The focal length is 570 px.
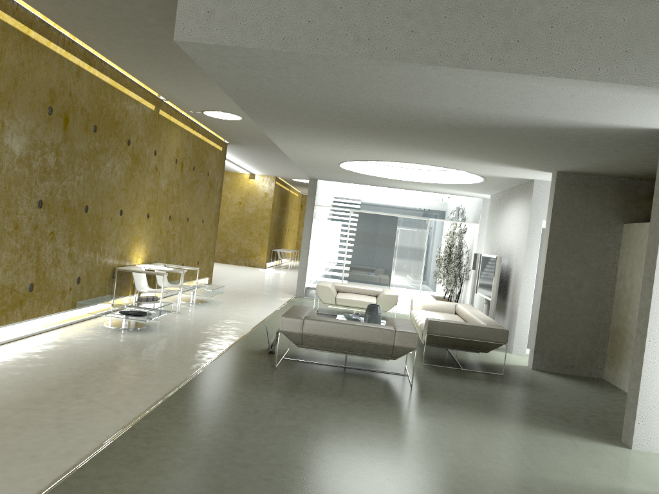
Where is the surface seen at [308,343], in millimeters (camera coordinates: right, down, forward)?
(-227, 1045, 6197)

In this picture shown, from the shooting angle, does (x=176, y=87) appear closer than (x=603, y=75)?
No

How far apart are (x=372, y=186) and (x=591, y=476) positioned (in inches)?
367

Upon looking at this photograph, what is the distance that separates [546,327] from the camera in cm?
772

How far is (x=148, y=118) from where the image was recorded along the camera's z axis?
8.67m

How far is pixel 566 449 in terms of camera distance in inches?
181

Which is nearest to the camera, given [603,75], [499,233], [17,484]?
[17,484]

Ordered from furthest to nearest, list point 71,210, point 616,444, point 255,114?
1. point 71,210
2. point 255,114
3. point 616,444

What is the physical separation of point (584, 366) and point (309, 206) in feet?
23.0

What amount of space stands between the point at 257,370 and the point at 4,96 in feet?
11.7

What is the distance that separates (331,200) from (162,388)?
27.6ft

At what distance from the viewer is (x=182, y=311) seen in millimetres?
9054

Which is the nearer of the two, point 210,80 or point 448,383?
point 448,383

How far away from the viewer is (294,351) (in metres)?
7.08

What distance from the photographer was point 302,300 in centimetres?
1233

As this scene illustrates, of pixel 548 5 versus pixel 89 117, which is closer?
pixel 548 5

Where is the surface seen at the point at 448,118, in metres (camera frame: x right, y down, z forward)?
(1.11, -1.20, 5.30)

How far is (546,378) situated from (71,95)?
6663mm

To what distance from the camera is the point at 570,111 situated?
457 cm

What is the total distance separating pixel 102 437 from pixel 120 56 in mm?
4773

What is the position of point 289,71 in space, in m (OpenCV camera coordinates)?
(-0.31, -1.35, 4.38)

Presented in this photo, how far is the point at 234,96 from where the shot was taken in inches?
216

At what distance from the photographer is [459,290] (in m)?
14.3
